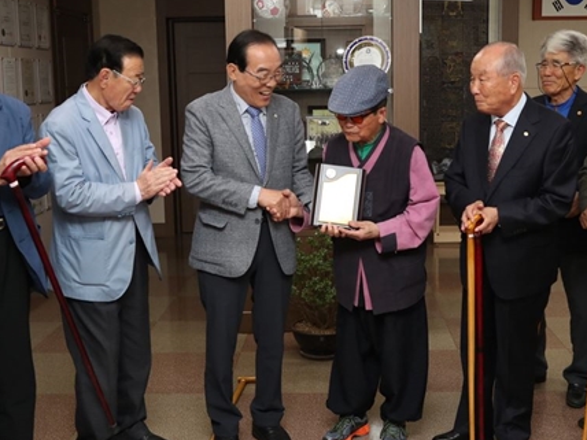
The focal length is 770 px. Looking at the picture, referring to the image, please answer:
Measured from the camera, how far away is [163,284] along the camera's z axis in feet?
21.1

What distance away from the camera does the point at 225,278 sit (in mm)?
3138

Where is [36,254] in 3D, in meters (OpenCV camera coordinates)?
(-0.95, 0.13, 2.88)

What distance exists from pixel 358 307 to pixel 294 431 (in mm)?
745

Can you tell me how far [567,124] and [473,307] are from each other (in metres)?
0.81

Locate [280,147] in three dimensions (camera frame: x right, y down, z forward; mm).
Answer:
(-54, -303, 3189)

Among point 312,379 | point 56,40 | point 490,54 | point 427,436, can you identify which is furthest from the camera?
point 56,40

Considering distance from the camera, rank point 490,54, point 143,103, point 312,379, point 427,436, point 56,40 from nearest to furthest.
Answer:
point 490,54 < point 427,436 < point 312,379 < point 56,40 < point 143,103

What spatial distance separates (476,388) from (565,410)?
0.75 m

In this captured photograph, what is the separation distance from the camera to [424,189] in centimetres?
304

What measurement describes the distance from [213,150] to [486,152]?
1.10 meters

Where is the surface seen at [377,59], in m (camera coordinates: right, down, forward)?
(0.50, -0.96, 4.52)

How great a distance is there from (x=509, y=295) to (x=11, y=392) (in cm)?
193

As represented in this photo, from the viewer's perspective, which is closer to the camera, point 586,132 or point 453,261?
point 586,132

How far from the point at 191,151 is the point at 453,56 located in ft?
17.1

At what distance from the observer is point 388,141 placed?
10.0ft

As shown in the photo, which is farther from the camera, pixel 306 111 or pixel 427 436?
pixel 306 111

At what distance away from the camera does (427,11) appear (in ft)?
25.0

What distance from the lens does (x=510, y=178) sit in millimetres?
2940

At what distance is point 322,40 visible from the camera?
4652mm

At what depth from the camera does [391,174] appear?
304 centimetres

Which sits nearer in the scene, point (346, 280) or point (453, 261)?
point (346, 280)

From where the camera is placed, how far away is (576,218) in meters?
3.62
